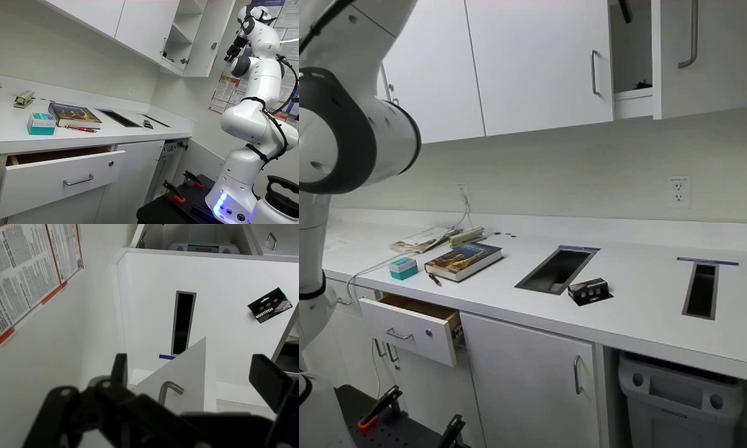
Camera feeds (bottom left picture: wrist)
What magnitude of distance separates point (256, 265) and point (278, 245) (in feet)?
0.522

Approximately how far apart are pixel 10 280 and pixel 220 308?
2.224 ft

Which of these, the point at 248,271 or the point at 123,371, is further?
the point at 248,271

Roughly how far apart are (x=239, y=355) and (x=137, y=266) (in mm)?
547

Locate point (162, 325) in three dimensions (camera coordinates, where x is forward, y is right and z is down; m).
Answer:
(0.939, 0.054, -0.040)

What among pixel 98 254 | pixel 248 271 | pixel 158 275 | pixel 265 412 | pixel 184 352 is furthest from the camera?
pixel 265 412

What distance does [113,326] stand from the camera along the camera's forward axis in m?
0.829

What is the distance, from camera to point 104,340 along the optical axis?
75.8 cm

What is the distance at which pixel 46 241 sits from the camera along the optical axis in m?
0.413

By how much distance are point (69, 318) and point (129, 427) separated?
1.561 feet

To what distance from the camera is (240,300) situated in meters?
0.796

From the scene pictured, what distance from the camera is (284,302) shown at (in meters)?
0.749

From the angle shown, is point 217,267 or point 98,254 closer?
point 98,254

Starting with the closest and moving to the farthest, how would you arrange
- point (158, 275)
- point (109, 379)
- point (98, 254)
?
point (109, 379), point (98, 254), point (158, 275)

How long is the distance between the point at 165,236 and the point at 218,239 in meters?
0.360

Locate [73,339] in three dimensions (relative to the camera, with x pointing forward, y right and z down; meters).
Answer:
(0.560, -0.188, 0.009)

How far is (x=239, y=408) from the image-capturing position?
0.990 metres

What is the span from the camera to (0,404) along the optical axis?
360mm

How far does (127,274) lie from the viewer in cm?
82.3

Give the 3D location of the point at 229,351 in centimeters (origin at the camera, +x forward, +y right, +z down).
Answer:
(95.2, 33.0, 6.6)

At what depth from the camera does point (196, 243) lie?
2.945 ft

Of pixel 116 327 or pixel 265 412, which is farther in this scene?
pixel 265 412

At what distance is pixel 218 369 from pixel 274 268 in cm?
47.9
